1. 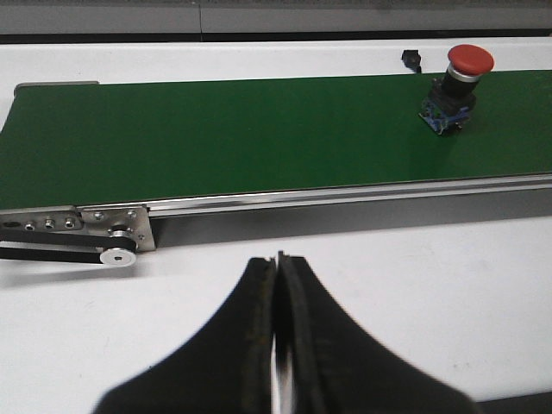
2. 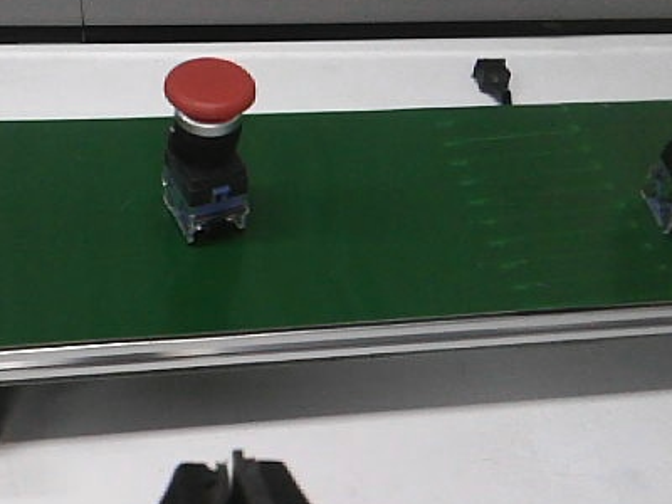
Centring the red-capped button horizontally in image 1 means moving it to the left.
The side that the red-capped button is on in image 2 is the left.
